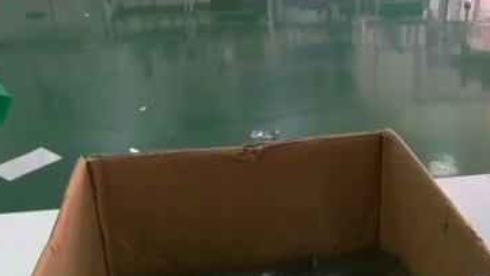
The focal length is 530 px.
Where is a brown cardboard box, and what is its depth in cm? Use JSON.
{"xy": [178, 212], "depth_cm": 42.3}
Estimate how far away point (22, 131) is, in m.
2.825
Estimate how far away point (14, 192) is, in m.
2.264
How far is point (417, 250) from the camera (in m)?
0.365
